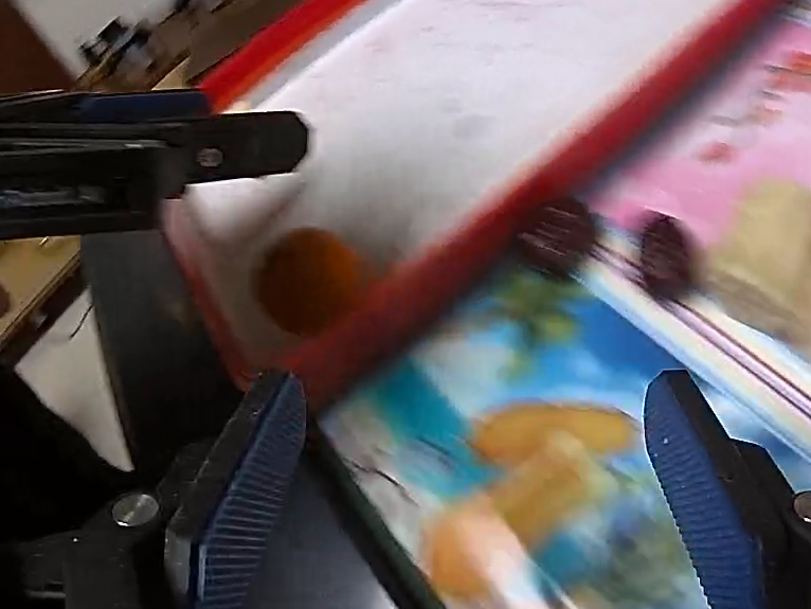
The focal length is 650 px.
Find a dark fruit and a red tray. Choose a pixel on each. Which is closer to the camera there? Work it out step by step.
Dark fruit: pixel (667, 253), depth ≈ 18.2 cm
Red tray: pixel (480, 67), depth ≈ 29.3 cm
Compare the depths: 18.2 < 29.3
Answer: dark fruit
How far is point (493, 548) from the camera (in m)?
0.16
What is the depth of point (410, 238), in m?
0.24
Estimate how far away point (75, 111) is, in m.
0.20
